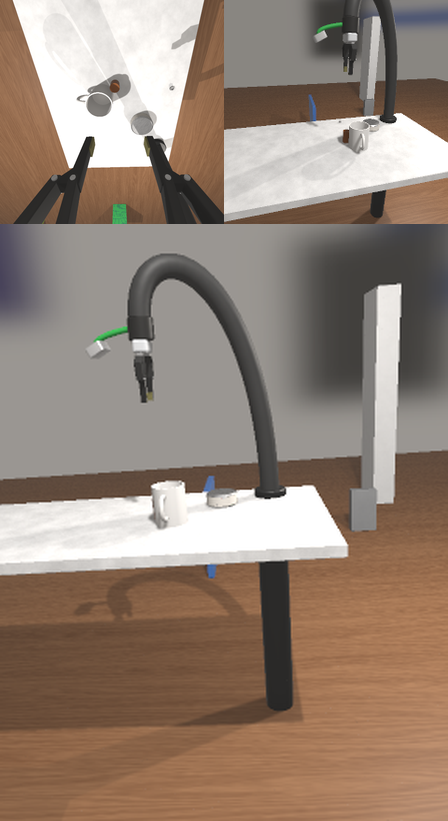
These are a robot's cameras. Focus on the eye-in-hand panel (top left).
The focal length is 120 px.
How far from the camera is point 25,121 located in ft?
4.455

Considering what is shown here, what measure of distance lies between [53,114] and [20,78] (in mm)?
983

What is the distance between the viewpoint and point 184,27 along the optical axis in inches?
12.72

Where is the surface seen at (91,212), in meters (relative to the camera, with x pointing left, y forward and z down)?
(0.390, 2.252, 1.927)

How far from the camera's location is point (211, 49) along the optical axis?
3.111 ft

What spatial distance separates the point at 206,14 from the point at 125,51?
3.263ft

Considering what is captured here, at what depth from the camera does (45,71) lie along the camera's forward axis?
1.303ft

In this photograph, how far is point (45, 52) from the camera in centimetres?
37.2

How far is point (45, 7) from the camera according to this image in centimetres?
32.1

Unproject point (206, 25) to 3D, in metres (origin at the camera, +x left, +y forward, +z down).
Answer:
(-0.734, 0.881, -0.672)

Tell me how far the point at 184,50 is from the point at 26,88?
1348mm

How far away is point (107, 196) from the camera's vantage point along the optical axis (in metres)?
1.986

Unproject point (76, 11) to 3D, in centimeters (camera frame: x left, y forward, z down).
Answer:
(9.5, 32.1, -27.5)

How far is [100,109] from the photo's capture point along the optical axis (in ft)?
1.316

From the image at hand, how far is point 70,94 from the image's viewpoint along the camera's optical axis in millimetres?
431

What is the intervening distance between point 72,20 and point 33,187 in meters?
2.467
